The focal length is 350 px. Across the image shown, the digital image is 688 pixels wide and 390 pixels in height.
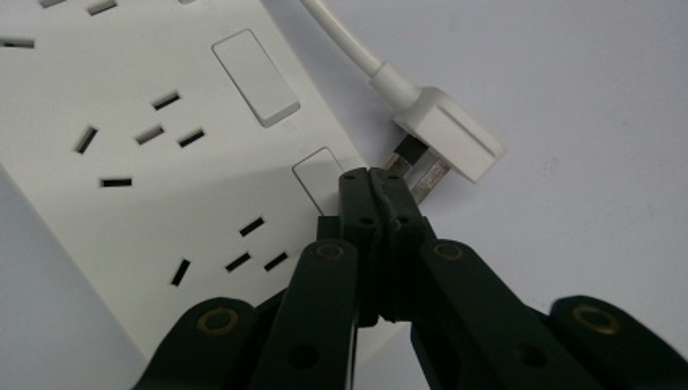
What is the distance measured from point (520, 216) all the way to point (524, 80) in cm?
6.7

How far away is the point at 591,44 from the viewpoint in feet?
0.616

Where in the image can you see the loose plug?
(447, 138)

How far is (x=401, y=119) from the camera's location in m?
0.126

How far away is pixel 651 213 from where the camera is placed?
0.617ft

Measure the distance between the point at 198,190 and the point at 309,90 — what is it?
47mm

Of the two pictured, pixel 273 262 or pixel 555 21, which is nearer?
pixel 273 262

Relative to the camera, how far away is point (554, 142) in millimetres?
173

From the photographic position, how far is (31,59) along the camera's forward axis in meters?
0.093

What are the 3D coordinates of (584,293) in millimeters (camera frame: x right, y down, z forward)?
(117, 47, 169)

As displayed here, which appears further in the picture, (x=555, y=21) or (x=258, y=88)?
(x=555, y=21)

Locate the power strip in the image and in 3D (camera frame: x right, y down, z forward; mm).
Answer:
(163,163), at (-52, -9, 100)

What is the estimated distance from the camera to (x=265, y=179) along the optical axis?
0.108 metres

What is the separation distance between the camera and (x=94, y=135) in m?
0.096

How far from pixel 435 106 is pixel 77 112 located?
0.346 ft

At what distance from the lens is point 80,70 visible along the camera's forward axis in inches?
3.79

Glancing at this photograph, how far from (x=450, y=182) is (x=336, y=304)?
108 millimetres

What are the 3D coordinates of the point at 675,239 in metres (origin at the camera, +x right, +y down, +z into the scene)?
(0.181, 0.024, 0.191)

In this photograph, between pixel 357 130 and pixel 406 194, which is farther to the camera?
pixel 357 130
